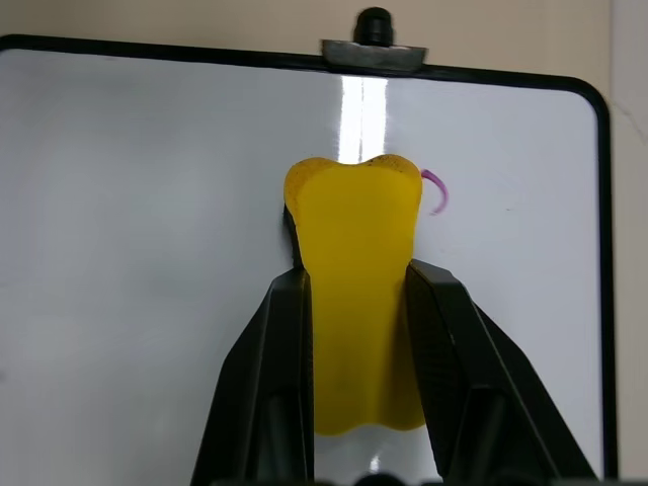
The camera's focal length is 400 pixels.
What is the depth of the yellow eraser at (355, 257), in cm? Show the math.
Actual size ≈ 6.2 cm
Edge pixels: (352, 164), (363, 424)
Size in pixels = sqrt((363 - 352)^2 + (424 - 164)^2) = 260 px
Distance = focal length * actual size / size in pixels = 400 * 6.2 / 260 = 9.5 cm
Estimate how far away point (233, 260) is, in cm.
11.6
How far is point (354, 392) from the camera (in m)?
0.094
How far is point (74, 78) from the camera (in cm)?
11.7
